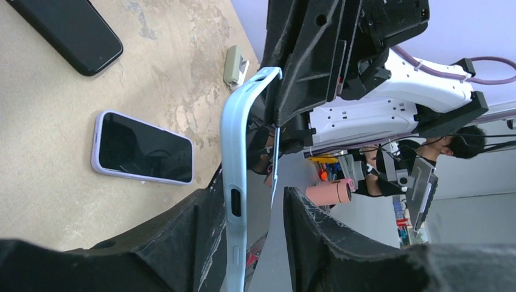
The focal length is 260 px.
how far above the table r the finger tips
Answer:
21.5 cm
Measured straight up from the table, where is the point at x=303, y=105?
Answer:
23.7 cm
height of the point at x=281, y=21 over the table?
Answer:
24.0 cm
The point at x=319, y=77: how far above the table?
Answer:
25.2 cm
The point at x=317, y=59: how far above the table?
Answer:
25.4 cm
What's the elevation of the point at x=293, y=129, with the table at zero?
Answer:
12.3 cm
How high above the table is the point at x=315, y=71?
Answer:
25.0 cm
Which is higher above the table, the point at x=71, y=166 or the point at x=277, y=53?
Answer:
the point at x=277, y=53
